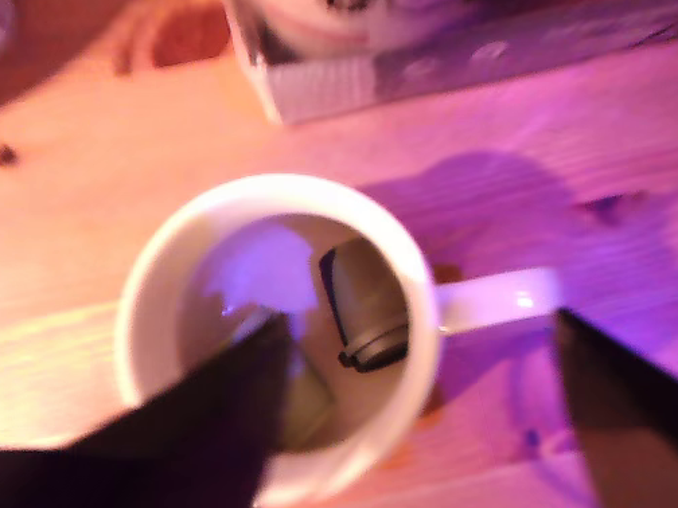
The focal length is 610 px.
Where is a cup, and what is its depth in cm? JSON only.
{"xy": [240, 249], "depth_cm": 20.2}
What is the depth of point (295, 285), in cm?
23.6
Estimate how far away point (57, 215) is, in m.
0.25
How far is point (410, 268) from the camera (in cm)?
15.5
